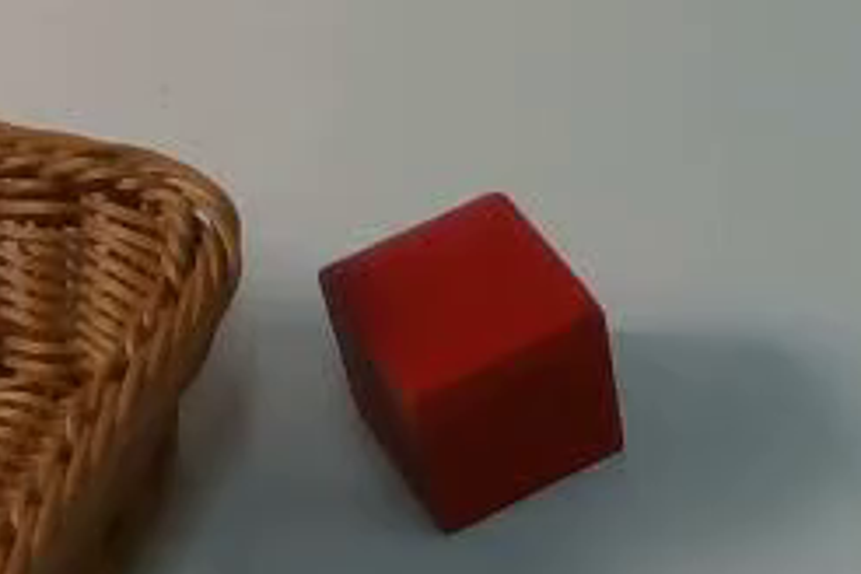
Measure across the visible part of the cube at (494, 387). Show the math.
True size ≈ 6.9 cm
Edges: (415, 224), (543, 488)
Size in pixels = √((543 - 415)² + (488 - 224)²) = 293 px
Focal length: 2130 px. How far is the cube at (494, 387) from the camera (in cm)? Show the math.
Depth = focal length · true size / size in pixels = 2130 · 6.9 / 293 = 50.2 cm
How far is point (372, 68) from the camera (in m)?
0.623
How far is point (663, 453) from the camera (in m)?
0.517
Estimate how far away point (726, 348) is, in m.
0.538
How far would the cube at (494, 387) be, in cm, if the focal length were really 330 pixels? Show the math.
Depth = focal length · true size / size in pixels = 330 · 6.9 / 293 = 7.8 cm
